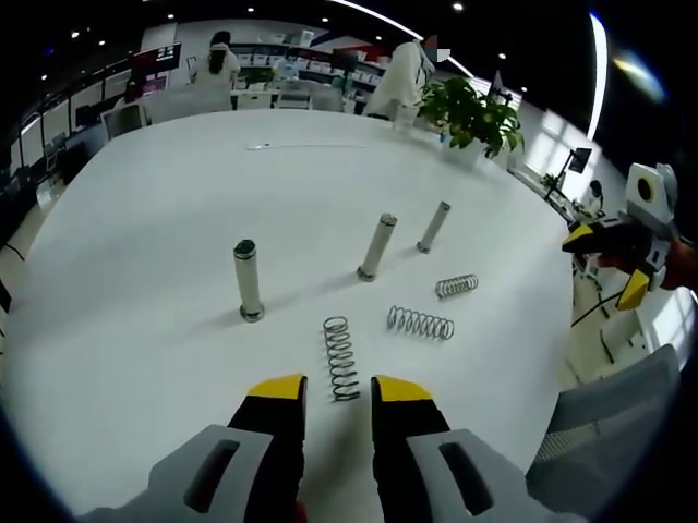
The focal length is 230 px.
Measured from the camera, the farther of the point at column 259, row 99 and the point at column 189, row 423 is the point at column 259, row 99.
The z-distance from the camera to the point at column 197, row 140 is 381 millimetres.
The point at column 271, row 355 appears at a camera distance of 129 millimetres.
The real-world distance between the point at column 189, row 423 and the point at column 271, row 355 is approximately 68 millimetres.
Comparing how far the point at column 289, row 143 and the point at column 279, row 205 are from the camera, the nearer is the point at column 279, row 205.
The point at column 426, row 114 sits 683 millimetres from the camera.
